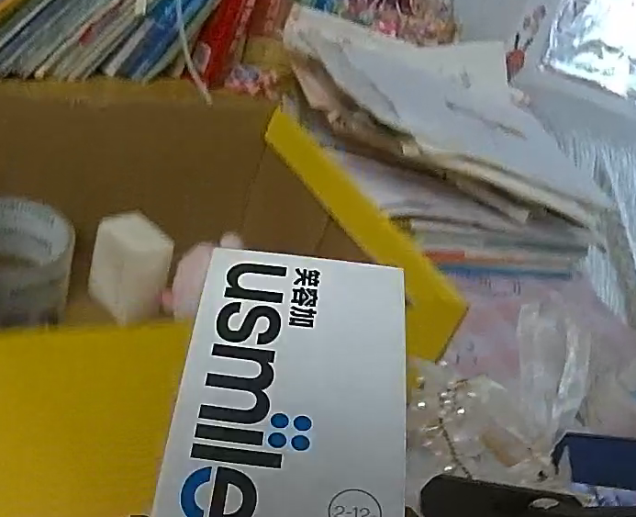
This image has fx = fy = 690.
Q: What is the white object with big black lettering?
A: A usmile product box
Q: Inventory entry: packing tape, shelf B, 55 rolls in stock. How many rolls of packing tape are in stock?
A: There are 55 rolls of packing tape in stock.
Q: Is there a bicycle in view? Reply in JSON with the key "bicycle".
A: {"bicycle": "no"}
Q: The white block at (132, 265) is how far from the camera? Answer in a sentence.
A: The white block at (132, 265) is at a depth of 385 millimetres.
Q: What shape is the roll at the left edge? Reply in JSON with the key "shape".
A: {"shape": "ring"}
